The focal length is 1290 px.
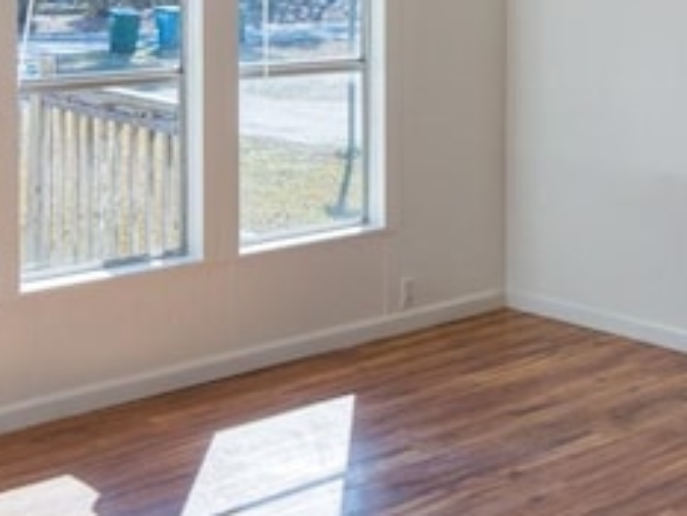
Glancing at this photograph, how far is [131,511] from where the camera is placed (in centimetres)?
360

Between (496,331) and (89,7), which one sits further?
(496,331)

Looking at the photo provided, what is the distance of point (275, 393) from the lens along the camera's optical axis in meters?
4.69

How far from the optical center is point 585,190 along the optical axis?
5.62 metres

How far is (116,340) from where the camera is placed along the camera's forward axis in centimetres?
450

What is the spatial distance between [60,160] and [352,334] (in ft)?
5.07

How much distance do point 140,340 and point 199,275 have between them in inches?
13.4

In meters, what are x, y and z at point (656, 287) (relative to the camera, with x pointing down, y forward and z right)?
(0.11, 5.43, 1.24)

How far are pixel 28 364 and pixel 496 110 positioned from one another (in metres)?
2.54

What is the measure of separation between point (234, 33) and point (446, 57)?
119 centimetres

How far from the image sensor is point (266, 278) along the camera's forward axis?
16.3 ft

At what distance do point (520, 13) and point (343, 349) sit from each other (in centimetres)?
170

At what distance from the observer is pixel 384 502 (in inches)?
148

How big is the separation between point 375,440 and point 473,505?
565 mm

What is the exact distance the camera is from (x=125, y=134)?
4.53m

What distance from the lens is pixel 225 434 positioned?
13.9 feet

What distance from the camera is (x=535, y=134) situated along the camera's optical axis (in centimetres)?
578

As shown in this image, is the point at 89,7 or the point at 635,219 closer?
the point at 89,7

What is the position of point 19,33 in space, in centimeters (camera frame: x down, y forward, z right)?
(-73, 409, -106)

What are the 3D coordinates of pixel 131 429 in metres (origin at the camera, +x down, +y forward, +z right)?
(0.57, 4.27, -0.71)
